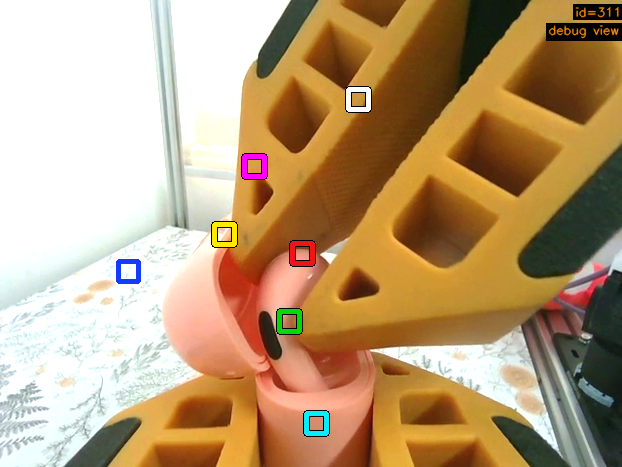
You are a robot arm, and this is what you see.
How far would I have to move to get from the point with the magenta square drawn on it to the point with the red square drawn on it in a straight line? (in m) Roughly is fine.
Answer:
~0.02 meters.
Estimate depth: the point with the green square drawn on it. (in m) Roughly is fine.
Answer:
~0.06 meters.
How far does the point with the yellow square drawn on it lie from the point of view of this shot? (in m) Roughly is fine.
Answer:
~0.08 meters.
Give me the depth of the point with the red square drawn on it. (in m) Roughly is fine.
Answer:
~0.07 meters.
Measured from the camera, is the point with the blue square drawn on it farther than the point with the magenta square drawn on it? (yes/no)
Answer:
Yes.
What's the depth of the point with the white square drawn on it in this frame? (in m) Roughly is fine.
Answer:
~0.06 meters.
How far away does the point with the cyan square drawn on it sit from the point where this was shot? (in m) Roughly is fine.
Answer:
~0.06 meters.
